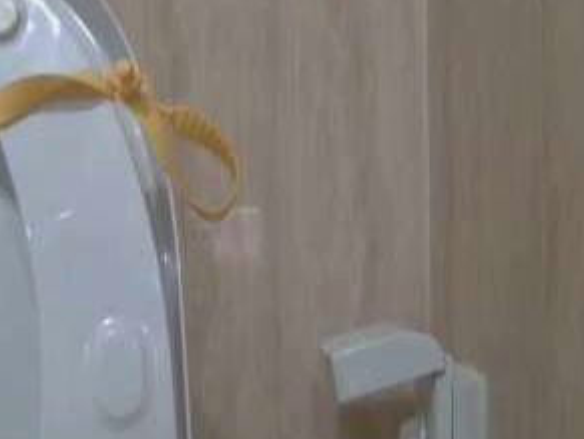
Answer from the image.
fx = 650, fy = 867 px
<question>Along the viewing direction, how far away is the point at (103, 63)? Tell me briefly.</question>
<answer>430 millimeters.</answer>
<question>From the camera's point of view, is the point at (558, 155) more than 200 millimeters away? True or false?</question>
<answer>true</answer>
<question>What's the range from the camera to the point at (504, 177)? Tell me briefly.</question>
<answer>Approximately 576 millimeters.</answer>
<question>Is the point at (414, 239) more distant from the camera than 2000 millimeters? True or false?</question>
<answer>false</answer>
